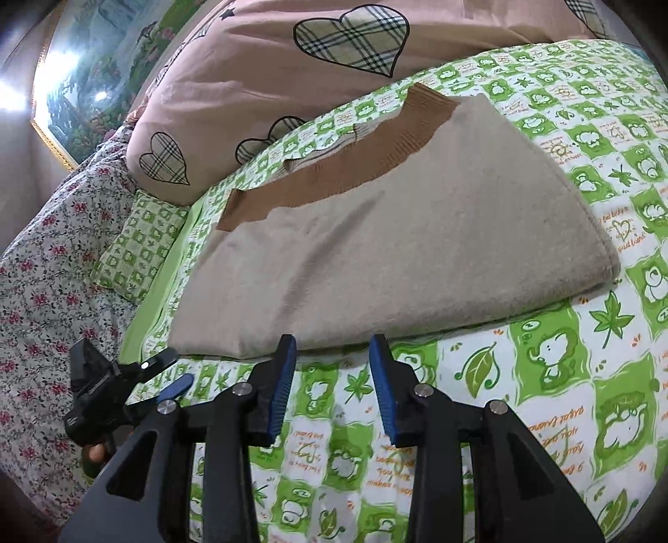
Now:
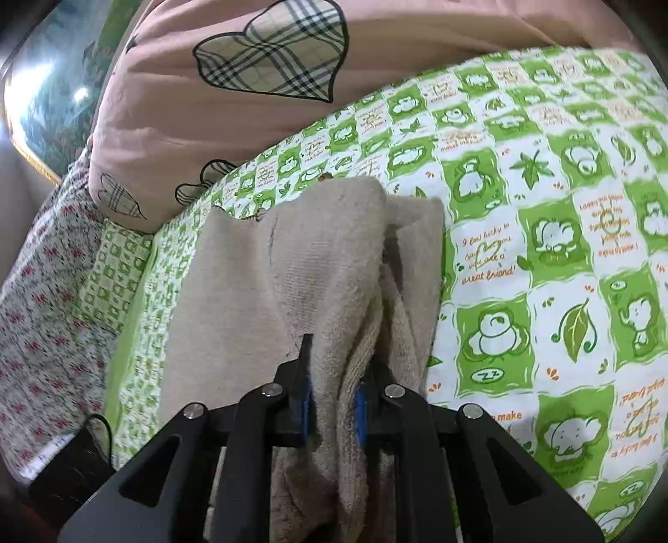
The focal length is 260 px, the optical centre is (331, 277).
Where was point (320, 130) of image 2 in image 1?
[387, 90]
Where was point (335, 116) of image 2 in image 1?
[397, 83]
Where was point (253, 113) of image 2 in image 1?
[332, 78]
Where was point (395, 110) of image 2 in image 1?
[441, 77]
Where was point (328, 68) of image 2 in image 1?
[392, 53]
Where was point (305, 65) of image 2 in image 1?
[376, 50]
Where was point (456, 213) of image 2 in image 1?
[494, 100]
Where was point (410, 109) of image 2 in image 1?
[451, 75]
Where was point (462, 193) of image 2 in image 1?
[495, 95]
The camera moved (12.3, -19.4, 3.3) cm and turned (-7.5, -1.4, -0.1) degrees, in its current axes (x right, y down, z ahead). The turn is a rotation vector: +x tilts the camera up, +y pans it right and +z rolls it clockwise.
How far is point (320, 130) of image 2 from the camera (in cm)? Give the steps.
Same point in image 1: (387, 90)
Lens distortion: too large to triangulate
Depth by eye ~ 29.0 cm
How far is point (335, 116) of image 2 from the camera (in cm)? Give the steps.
Same point in image 1: (397, 83)
Lens distortion: too large to triangulate
Depth by eye ~ 28.1 cm
